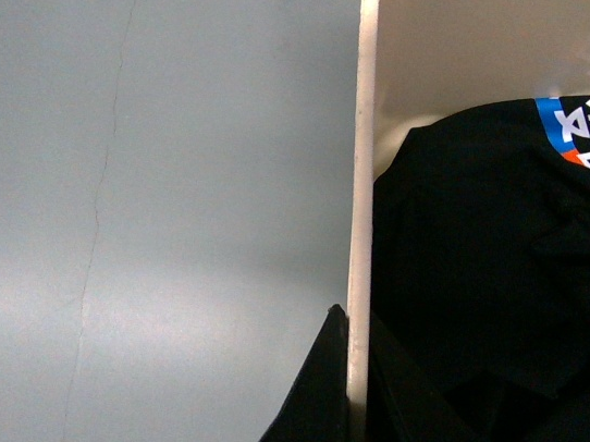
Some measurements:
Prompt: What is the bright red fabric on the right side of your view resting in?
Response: The fabric is black, not red; it's in a beige container.

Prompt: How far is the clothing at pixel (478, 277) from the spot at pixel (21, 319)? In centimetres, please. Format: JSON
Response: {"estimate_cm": 33.8}

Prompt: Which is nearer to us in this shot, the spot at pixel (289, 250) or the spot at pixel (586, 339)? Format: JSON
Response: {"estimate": "spot at pixel (586, 339)"}

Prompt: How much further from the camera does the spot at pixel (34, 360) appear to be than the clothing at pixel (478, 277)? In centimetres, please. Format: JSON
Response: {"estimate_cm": 8.8}

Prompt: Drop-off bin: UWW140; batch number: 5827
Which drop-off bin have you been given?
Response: The drop-off bin is UWW140.

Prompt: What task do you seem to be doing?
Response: Handling black fabric in a container

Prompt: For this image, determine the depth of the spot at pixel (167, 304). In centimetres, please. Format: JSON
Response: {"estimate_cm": 32.8}

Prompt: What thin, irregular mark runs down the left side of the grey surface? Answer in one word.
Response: Crack

